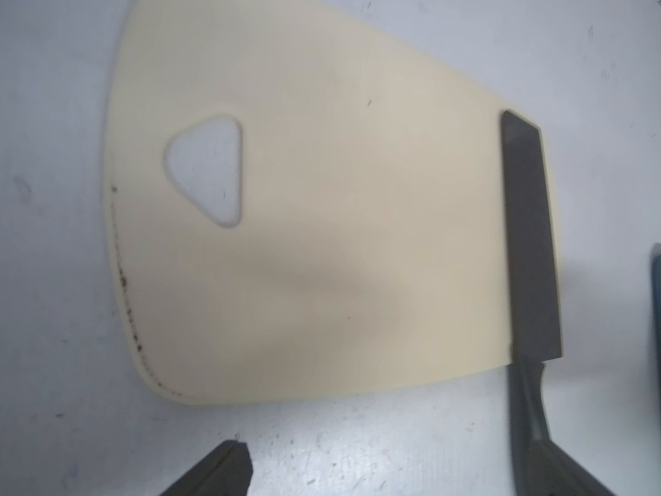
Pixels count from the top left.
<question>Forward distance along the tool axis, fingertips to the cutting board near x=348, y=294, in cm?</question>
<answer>7.8</answer>
